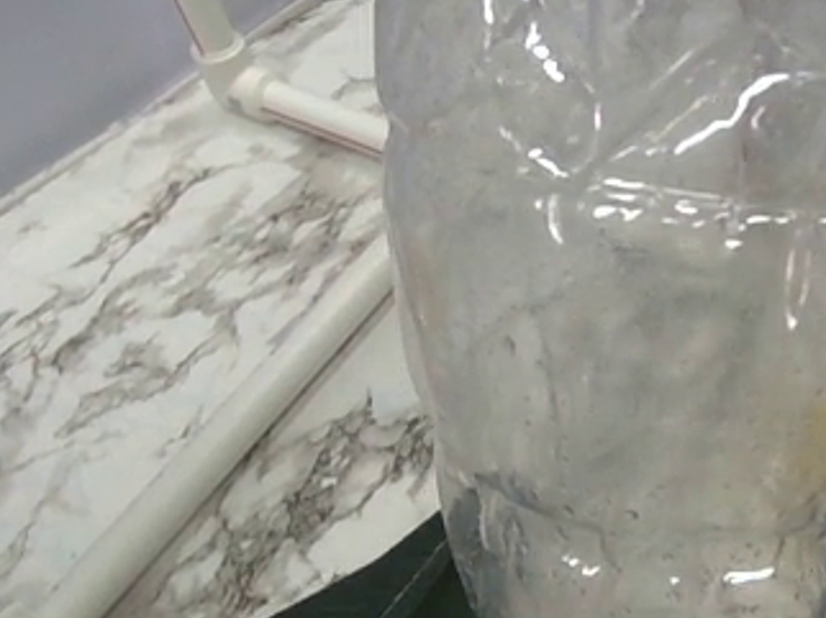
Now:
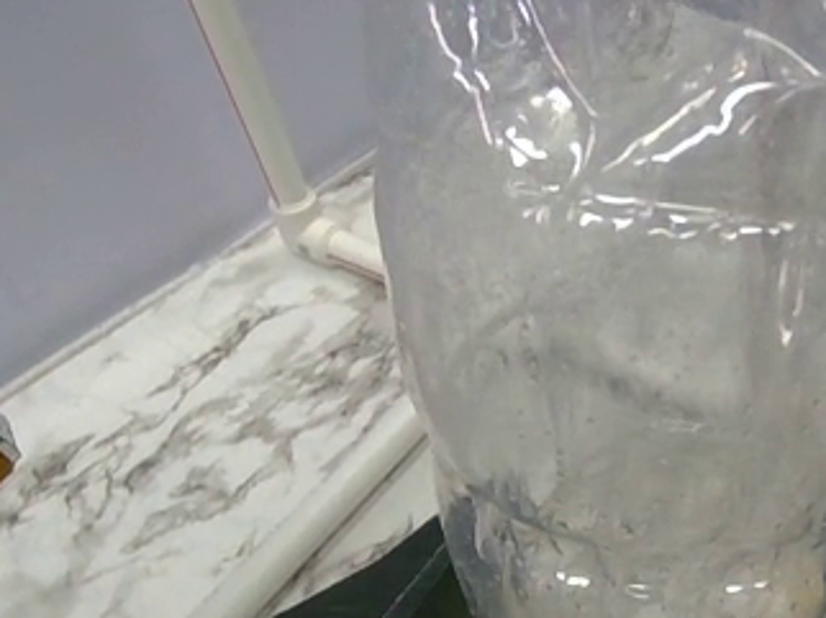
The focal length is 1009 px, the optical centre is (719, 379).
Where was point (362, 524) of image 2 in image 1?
[317, 399]
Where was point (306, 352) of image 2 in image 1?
[245, 216]
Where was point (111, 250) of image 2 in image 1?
[16, 105]
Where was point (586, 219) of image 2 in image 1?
moved
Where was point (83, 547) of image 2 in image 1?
[12, 432]
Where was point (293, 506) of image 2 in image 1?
[241, 382]
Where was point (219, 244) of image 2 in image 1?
[141, 100]
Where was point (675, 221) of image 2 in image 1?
moved
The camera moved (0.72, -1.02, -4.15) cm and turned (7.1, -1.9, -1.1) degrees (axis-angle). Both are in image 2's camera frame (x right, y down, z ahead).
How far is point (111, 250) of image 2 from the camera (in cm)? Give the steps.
Match in image 1: (16, 105)
Lens distortion: too large to triangulate
Depth ≈ 68.6 cm
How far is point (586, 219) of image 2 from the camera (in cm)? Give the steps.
Match in image 1: it moved, so can't triangulate
Depth ≈ 9.3 cm
